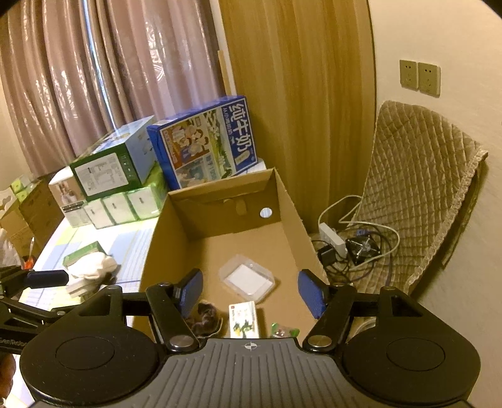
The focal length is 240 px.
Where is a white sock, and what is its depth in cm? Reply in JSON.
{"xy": [93, 267], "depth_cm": 41.8}
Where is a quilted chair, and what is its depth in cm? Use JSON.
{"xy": [417, 201], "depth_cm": 53.5}
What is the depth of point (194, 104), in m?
1.389
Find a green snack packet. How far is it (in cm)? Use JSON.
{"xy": [284, 331], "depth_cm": 30.8}
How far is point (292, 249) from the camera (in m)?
0.427
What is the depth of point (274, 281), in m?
0.379
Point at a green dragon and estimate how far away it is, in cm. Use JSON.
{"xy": [244, 320], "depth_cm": 31.2}
